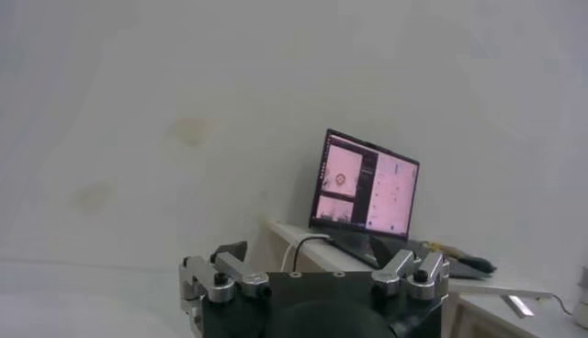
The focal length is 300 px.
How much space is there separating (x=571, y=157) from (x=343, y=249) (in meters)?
1.489

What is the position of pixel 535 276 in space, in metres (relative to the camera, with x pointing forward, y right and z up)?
(1.385, 1.105, -0.468)

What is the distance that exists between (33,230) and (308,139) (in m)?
0.625

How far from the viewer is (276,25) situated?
753mm

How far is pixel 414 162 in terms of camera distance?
3.101 ft

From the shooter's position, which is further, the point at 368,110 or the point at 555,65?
the point at 555,65

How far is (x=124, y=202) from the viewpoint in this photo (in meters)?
0.640

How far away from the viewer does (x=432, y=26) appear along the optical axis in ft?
3.190

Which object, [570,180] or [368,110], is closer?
[368,110]

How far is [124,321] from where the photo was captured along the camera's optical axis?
45.7 centimetres

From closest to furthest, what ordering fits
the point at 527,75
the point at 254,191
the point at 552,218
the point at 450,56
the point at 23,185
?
the point at 23,185 < the point at 254,191 < the point at 450,56 < the point at 527,75 < the point at 552,218

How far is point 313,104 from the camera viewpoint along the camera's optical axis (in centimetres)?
82.1

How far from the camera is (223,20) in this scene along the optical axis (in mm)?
698

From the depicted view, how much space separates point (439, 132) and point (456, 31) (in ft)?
1.139

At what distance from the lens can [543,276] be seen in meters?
1.417

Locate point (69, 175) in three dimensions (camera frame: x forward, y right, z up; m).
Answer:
(0.594, -0.450, -0.002)

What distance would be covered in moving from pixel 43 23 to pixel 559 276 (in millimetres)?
2148

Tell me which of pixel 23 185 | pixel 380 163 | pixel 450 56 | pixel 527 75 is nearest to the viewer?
pixel 23 185

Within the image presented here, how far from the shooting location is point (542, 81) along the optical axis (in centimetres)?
126.8

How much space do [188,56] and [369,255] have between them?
575 millimetres

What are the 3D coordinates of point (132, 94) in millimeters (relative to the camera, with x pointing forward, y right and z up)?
(631, -344, 169)

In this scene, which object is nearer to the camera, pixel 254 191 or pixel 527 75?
pixel 254 191

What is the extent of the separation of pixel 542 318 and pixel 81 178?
4.883 ft
